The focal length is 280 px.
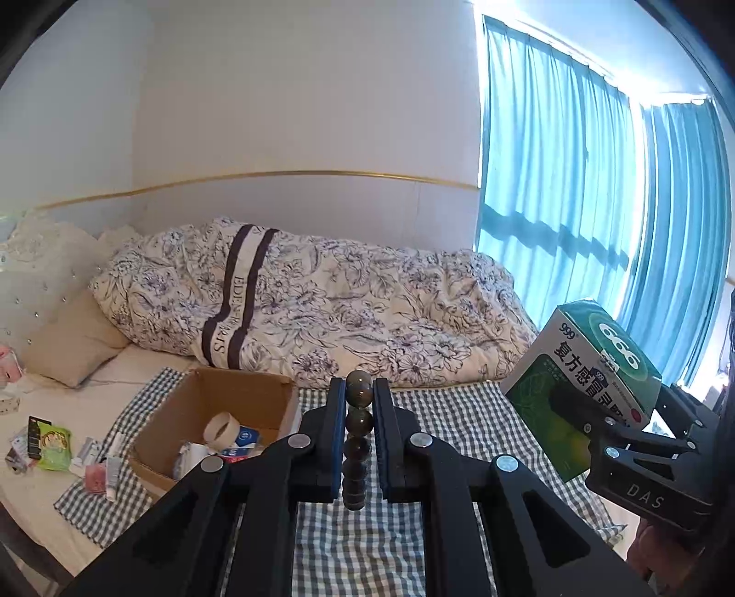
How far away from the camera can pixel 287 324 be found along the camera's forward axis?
2.739ft

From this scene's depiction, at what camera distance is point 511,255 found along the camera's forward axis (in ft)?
4.906

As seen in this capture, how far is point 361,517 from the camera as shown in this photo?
0.374 metres

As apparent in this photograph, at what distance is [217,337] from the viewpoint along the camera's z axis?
0.693m

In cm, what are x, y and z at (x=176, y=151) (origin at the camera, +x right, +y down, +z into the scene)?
(-103.3, -94.1, 118.5)

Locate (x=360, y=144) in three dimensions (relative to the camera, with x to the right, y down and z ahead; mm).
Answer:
(24, -840, 1214)

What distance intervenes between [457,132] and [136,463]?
1677 mm

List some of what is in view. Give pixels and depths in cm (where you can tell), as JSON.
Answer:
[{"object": "open cardboard box", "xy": [249, 394], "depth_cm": 51.5}, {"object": "floral duvet", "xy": [321, 303], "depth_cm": 91.0}, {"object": "checked cloth", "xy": [440, 413], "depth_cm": 62.0}, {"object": "pillow", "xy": [73, 344]}, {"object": "dark bead bracelet", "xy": [358, 425]}]

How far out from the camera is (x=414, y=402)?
0.658 metres

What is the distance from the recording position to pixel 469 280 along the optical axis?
2.899 feet

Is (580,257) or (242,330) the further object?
(580,257)

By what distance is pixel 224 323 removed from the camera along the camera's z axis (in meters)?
0.774

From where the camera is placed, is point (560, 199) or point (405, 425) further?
point (560, 199)

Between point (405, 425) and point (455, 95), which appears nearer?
point (405, 425)

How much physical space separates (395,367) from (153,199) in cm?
164.6

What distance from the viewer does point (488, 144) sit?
1.218 m

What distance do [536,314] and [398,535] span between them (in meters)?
1.755

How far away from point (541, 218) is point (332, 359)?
153.1 centimetres
